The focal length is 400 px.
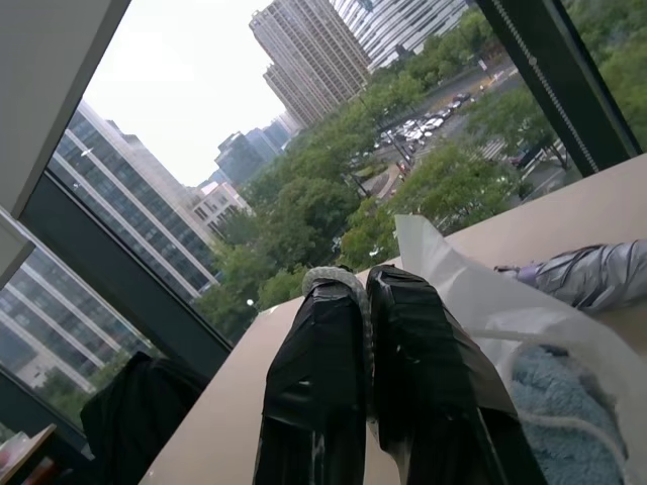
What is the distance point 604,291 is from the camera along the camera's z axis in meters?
0.251

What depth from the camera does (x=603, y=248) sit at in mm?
253

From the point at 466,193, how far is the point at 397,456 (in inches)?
37.46

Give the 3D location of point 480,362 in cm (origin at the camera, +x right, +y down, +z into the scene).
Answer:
(2.5, 1.9, 6.2)

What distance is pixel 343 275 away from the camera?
86 mm

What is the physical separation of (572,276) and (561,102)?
61.8cm

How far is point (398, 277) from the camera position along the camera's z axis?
0.280 feet

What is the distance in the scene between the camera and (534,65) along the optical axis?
715mm

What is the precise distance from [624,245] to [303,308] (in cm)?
25.1

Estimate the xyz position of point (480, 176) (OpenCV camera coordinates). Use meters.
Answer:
(0.379, -0.154, 0.927)

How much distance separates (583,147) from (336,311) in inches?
34.19

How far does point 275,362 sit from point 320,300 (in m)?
0.015

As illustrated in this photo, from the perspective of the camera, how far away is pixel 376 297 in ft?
0.266

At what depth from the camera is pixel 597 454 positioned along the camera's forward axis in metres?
0.185

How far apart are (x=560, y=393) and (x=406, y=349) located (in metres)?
0.186

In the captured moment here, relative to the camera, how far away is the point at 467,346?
0.211 ft

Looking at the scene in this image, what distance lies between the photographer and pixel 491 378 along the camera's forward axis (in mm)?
61

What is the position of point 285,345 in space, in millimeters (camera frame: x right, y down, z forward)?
(-6, 18, 70)
